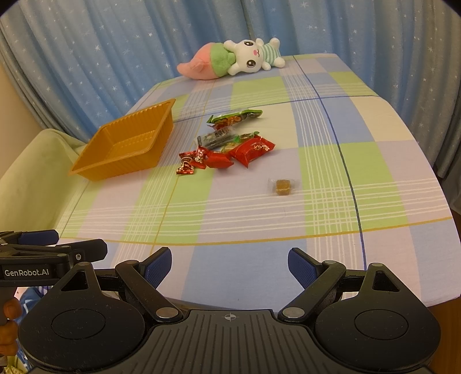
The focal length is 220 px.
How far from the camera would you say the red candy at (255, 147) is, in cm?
34.8 centimeters.
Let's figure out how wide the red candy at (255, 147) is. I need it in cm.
3.5 centimeters.
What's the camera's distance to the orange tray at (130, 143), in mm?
550 millimeters.
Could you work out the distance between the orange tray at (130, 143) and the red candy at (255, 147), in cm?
38.8 centimeters.
